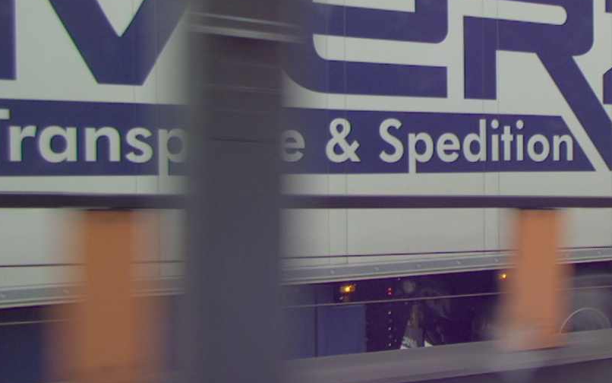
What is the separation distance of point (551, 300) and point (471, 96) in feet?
6.96

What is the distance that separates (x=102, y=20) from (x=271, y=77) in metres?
2.62

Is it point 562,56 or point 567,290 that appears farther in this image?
point 562,56

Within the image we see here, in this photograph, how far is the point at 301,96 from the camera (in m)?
2.35

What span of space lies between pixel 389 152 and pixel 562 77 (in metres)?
1.56

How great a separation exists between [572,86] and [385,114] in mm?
1619

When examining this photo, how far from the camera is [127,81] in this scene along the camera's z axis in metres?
4.73

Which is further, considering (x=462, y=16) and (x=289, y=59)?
(x=462, y=16)

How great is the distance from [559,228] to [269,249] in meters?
1.90

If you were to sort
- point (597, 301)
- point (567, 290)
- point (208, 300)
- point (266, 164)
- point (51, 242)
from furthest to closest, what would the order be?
point (597, 301), point (208, 300), point (567, 290), point (51, 242), point (266, 164)

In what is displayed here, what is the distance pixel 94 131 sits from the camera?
4.69 m

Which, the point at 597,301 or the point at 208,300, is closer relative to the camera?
the point at 208,300

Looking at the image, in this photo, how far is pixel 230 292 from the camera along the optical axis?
4.90 meters

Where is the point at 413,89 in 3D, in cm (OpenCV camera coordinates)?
(76, -69, 524)

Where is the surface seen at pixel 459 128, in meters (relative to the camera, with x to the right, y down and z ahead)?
(1.11, -0.44, 5.35)

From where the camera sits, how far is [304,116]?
252 centimetres

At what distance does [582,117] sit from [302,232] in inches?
156

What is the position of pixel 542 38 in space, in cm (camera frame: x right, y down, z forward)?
(180, -113, 550)

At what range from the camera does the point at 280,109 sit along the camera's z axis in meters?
2.32

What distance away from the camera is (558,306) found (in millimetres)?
3702

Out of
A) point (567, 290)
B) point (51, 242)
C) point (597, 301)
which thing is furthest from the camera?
point (597, 301)

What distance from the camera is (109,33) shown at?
468 centimetres

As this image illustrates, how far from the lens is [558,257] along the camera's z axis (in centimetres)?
363
